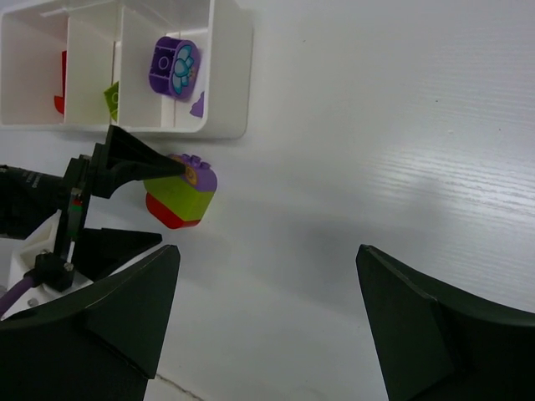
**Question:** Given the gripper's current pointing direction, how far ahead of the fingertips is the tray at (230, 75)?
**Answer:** About 8.5 in

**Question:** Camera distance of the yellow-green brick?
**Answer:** About 16.4 in

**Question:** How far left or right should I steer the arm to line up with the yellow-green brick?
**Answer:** Left by 7.9 in

